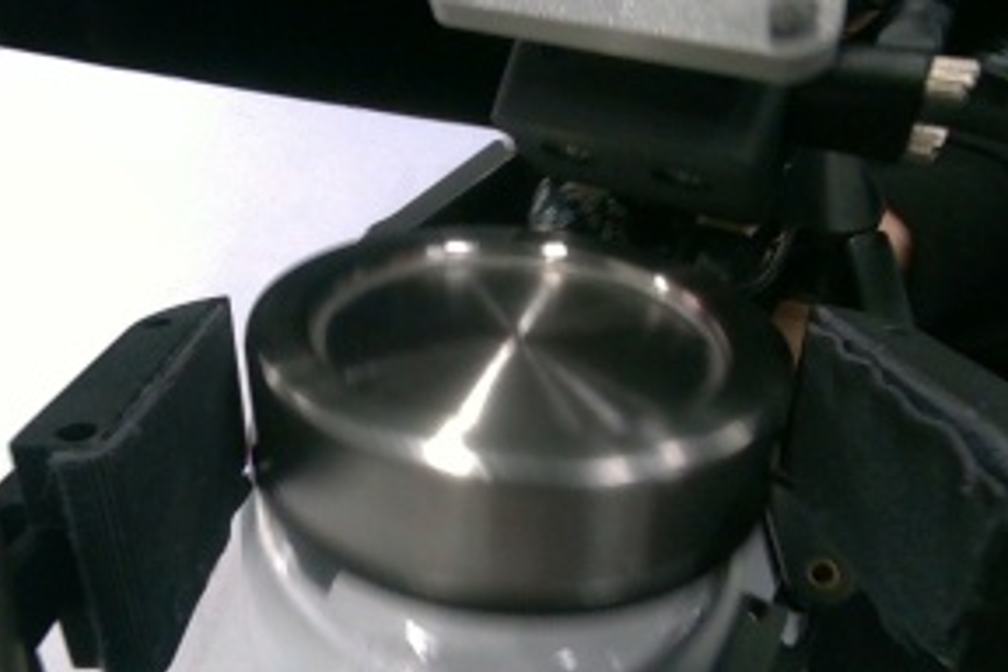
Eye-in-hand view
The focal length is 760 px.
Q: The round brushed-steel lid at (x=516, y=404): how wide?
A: ~6.1 cm
